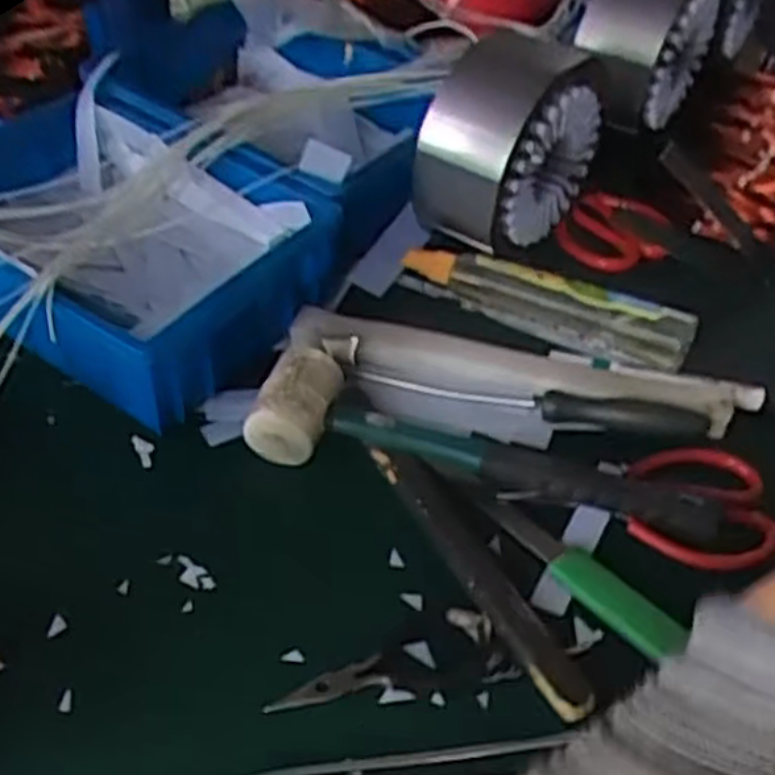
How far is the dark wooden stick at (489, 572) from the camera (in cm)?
54.9
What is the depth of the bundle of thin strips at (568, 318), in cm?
69.1
